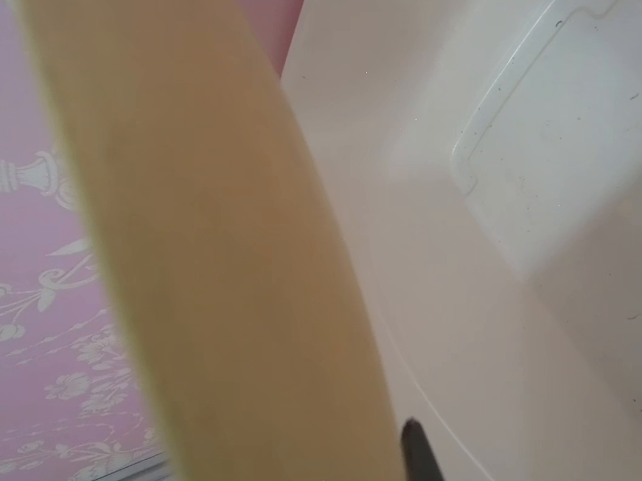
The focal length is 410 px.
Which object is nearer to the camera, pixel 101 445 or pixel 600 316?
pixel 600 316

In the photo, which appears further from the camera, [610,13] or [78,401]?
[78,401]

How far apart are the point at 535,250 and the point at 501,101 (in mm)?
115

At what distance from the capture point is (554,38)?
26.9 cm

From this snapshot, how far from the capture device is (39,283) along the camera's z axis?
1.120ft

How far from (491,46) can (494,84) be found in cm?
3.1

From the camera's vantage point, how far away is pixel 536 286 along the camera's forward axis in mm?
309

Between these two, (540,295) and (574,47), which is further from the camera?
(540,295)

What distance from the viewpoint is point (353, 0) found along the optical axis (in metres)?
0.24

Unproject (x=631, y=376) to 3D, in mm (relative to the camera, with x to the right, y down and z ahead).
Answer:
(214, 87, 262)

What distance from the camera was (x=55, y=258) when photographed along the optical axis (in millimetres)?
329

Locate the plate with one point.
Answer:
(196, 235)

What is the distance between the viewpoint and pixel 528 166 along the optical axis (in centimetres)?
30.2

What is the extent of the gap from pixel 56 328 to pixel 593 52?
470 mm

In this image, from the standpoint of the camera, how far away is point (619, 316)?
26.3 centimetres

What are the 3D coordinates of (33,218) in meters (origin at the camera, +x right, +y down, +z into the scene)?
(-0.184, -0.015, 0.295)

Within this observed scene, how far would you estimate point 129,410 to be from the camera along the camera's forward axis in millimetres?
571

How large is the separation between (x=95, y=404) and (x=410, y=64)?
19.37 inches
